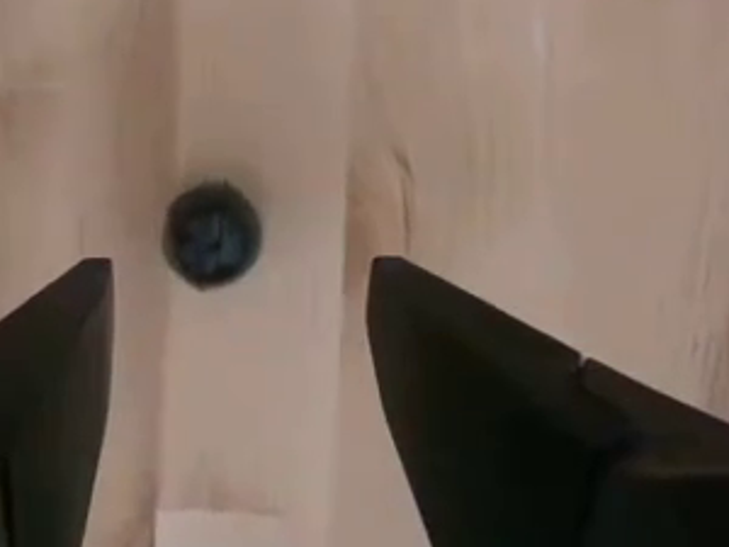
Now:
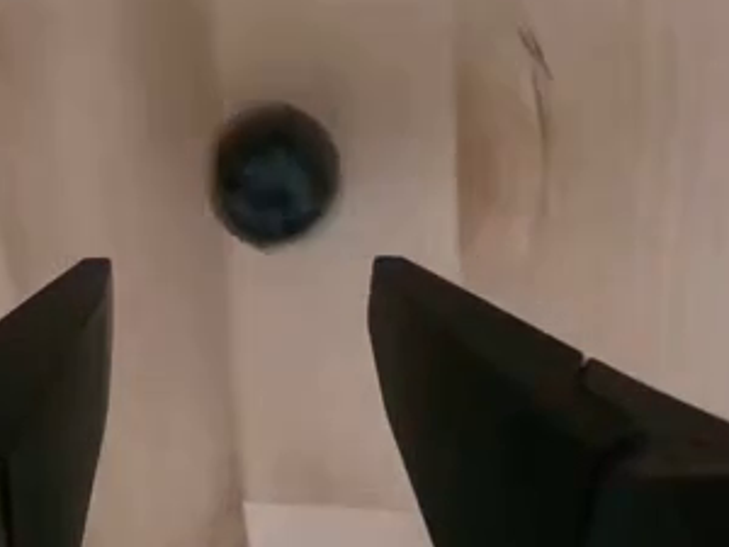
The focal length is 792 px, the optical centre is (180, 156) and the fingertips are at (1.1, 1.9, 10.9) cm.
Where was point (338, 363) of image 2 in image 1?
[252, 389]
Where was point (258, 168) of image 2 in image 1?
[200, 225]
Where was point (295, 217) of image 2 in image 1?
[226, 265]
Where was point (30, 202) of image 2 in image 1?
[14, 241]
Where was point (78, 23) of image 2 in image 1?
[75, 105]
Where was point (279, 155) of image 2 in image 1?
[216, 217]
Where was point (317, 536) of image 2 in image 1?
[216, 542]
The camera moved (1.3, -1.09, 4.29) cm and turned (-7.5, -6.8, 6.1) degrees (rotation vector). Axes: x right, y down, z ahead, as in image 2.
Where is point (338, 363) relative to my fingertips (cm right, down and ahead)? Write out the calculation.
Match in image 1: (252, 389)
Lens distortion: small
Without the rotation = (252, 389) rotated by (7.5, 6.8, -6.1) degrees = (364, 270)
Shift in y = 270 - 363 = -93 px
Pixels from centre = 270 - 156 = 114 px
Depth = (focal length * move down - pixels from centre * move ahead) / shift = (792 * (-1.09) - 114 * 4.29) / (-93) = (-863.28 - 489.06) / (-93) = -1352.34 / (-93) = 14.5 cm
Right of the camera = (x - centre x) * depth / focal length = (338 - 180) * 14.5 / 792 = 2.9 cm
Down from the camera = (y - centre y) * depth / focal length = (363 - 156) * 14.5 / 792 = 3.8 cm
Offset = (right, down, depth) - fingertips = (2.9, 3.8, 14.5) - (1.1, 1.9, 10.9) = (1.8, 1.9, 3.6) cm
Is that point where the fingertips would close? no
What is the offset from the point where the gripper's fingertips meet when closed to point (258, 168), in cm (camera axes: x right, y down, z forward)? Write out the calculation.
Match in image 1: (200, 225)
Lens distortion: small
Without the rotation = (200, 225) rotated by (7.5, 6.8, -6.1) degrees = (296, 114)
Shift in y = 114 - 168 = -54 px
Pixels from centre = 114 - 156 = -42 px
Depth = (focal length * move down - pixels from centre * move ahead) / shift = (792 * (-1.09) - (-42) * 4.29) / (-54) = (-863.28 - (-180.18)) / (-54) = -683.1 / (-54) = 12.7 cm
Right of the camera = (x - centre x) * depth / focal length = (258 - 180) * 12.7 / 792 = 1.3 cm
Down from the camera = (y - centre y) * depth / focal length = (168 - 156) * 12.7 / 792 = 0.2 cm
Offset = (right, down, depth) - fingertips = (1.3, 0.2, 12.7) - (1.1, 1.9, 10.9) = (0.2, -1.7, 1.8) cm
Is that point where the fingertips would close? no
